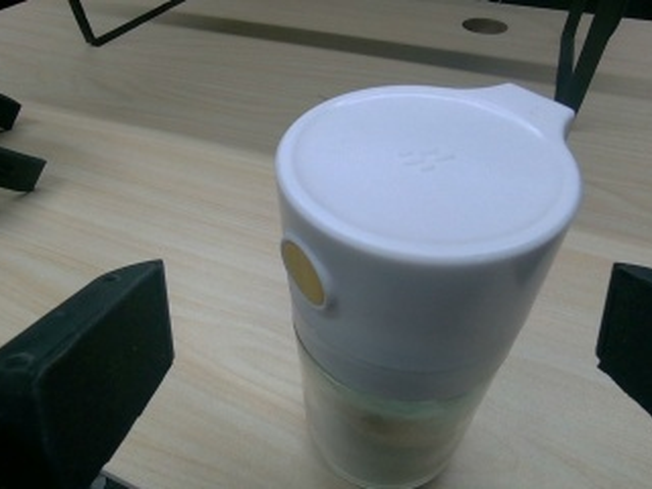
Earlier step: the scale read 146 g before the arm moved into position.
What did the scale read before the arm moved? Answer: 146 g
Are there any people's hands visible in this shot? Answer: No, there are no hands in view.
How much distance separates the camera from the point at (343, 284) in cm? A rough figure will do. Answer: 9 centimeters.
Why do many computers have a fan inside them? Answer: A fan moves hot air away so the parts inside don't overheat.
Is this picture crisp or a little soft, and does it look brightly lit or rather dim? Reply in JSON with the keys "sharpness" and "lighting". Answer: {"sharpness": "a little soft", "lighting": "rather dim"}
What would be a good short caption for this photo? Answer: White-topped container between dark gripper jaws
